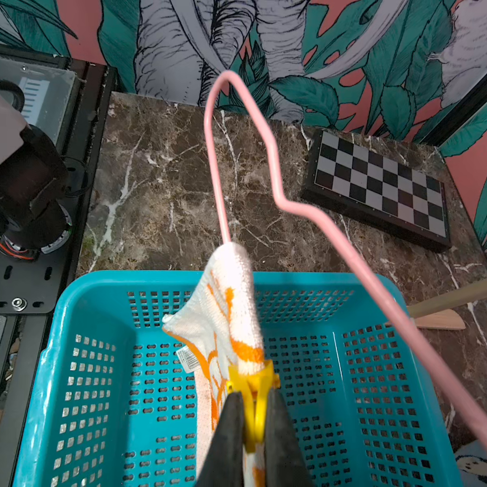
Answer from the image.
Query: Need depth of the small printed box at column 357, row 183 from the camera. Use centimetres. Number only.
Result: 47.8
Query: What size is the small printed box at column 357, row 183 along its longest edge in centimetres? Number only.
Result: 27.5
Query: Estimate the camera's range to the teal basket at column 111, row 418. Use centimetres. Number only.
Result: 27.4
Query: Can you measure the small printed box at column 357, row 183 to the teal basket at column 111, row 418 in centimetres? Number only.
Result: 47.0
